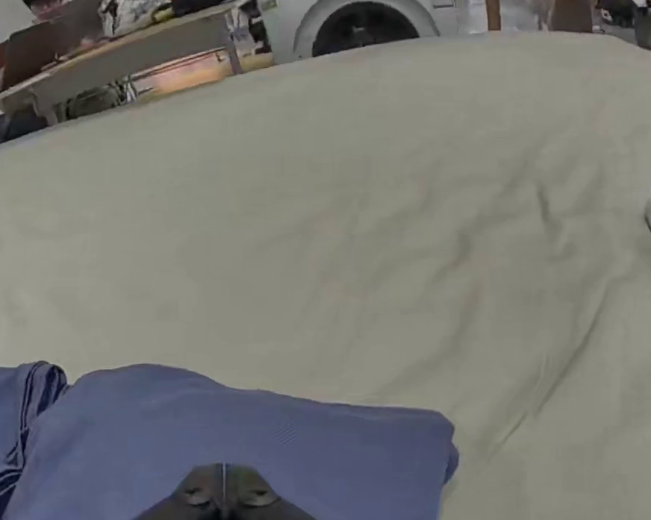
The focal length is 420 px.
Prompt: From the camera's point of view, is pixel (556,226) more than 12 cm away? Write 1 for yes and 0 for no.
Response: 1

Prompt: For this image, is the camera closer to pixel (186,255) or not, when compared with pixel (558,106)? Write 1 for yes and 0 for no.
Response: 1

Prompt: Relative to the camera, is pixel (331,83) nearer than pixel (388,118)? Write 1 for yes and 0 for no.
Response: 0

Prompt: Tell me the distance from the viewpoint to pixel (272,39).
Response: 121.2 cm or so.

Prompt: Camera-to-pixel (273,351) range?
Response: Looks like 24.2 cm.

